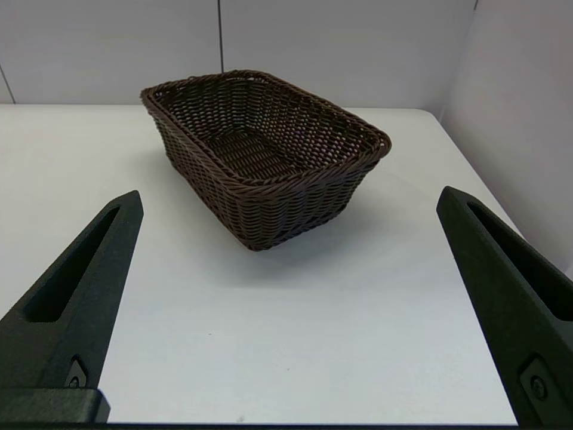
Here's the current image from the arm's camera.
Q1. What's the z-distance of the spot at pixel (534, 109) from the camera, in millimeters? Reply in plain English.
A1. The depth of the spot at pixel (534, 109) is 467 mm.

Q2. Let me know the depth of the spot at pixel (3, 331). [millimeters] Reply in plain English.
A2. From where the picture was taken, the spot at pixel (3, 331) is about 68 mm away.

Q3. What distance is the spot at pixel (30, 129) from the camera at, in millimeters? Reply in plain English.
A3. From the lens, the spot at pixel (30, 129) is about 586 mm away.

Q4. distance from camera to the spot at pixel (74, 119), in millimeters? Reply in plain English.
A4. The spot at pixel (74, 119) appears at a camera distance of 618 mm.

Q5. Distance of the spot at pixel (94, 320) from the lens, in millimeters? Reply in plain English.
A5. The depth of the spot at pixel (94, 320) is 81 mm.

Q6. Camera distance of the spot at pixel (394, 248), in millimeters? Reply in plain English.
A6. The spot at pixel (394, 248) sits 393 mm from the camera.

